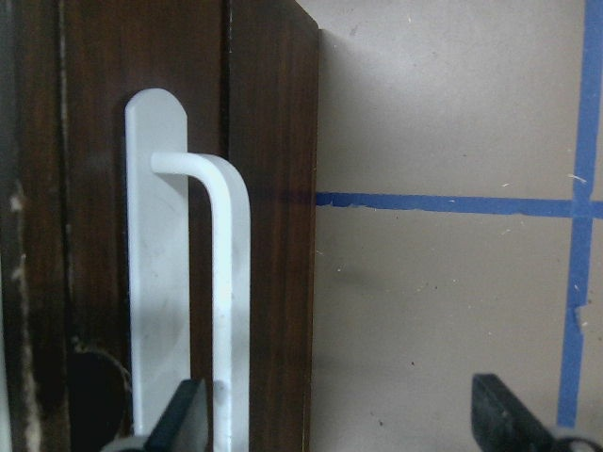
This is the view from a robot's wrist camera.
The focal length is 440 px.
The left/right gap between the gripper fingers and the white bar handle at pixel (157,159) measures 60 millimetres to the left.
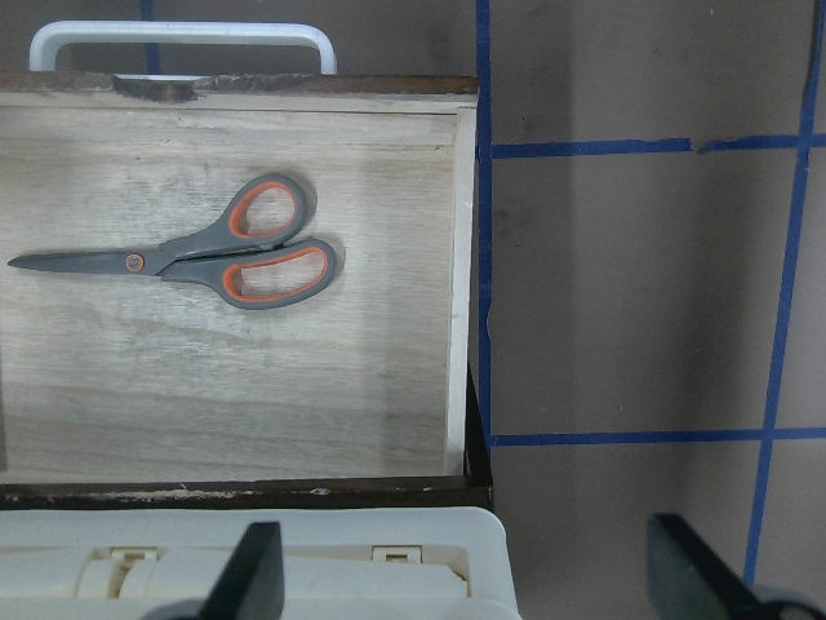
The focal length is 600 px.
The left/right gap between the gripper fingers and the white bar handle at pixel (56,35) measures 206 millimetres to the left.
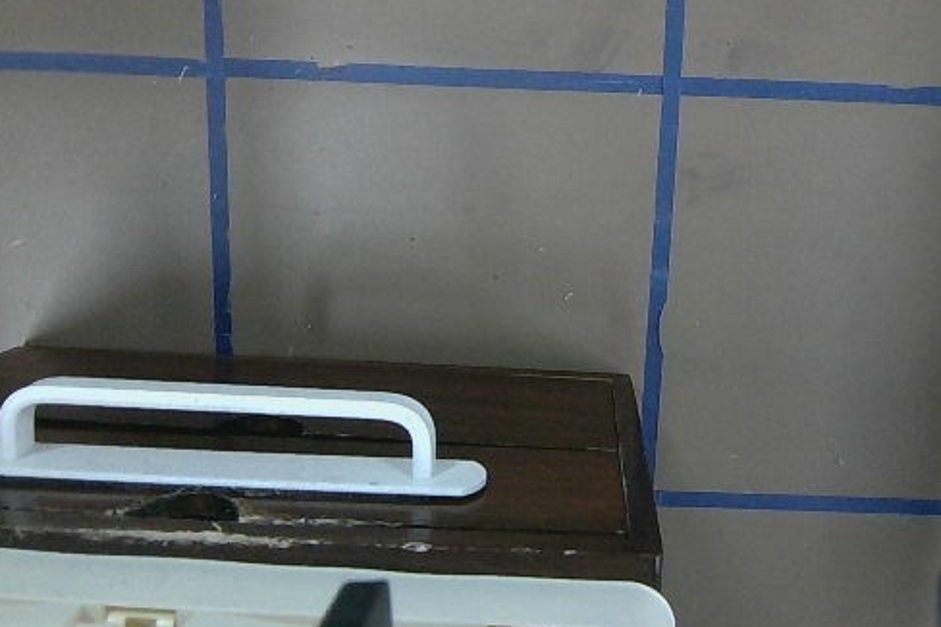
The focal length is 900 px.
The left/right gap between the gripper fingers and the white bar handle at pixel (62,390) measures 213 millimetres to the left.
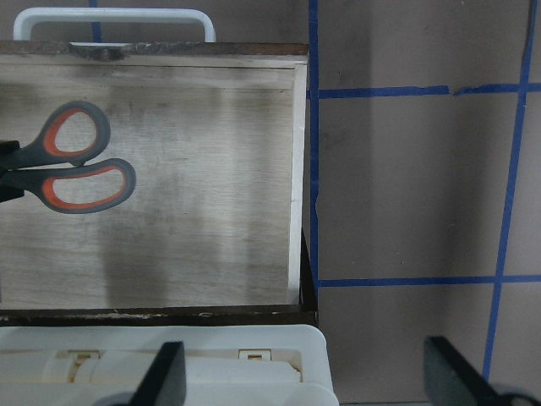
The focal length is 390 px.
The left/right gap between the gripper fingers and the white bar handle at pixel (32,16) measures 210 millimetres to the left.
